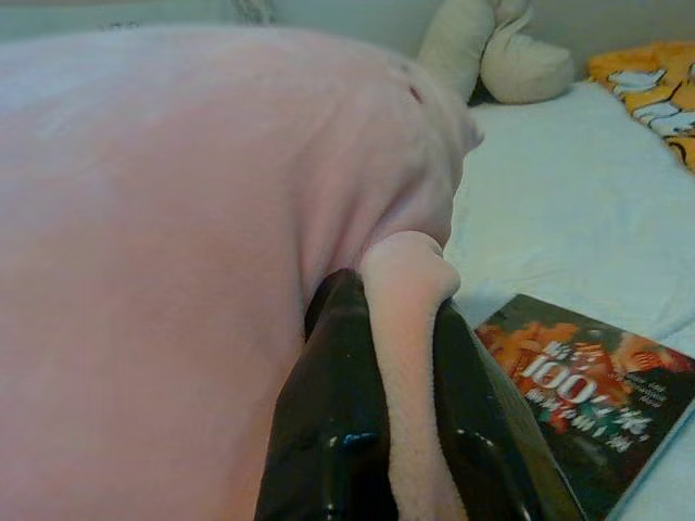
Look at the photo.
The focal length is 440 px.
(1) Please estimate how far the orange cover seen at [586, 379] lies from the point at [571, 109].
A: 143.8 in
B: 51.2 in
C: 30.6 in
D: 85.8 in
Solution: C
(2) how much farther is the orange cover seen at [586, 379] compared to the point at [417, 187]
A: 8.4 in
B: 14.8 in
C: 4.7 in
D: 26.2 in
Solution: A
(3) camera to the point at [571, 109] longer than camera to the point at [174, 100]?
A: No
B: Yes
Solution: B
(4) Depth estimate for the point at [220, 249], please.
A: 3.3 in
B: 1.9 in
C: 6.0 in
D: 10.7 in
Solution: A
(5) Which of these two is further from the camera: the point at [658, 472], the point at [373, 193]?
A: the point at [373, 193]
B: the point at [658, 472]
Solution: B
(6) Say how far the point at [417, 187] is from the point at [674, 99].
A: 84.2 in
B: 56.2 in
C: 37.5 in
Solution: C
